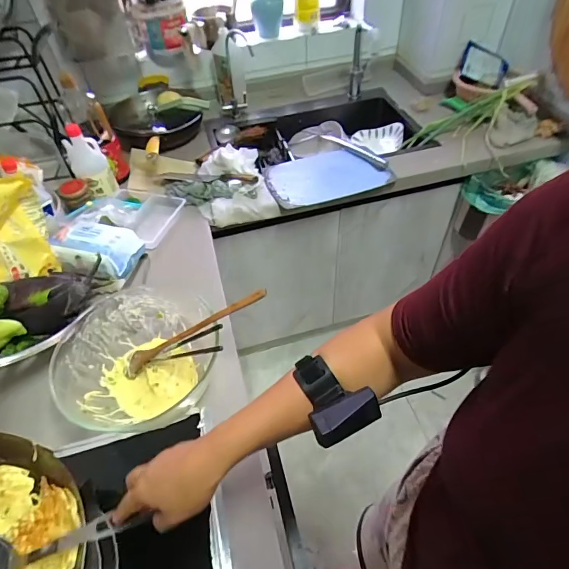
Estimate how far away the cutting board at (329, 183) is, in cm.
110.1
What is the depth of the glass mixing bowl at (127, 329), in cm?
68.1
